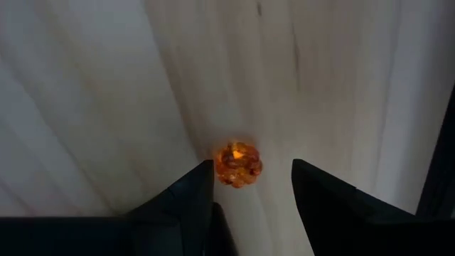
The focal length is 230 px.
Query: Quick one: lateral offset from the jaws to the orange trinket? Measure in centimeters.
Result: left: 0.5cm
Query: At what distance from the camera does the orange trinket appear? Measure in centimeters.
Result: 11.3cm
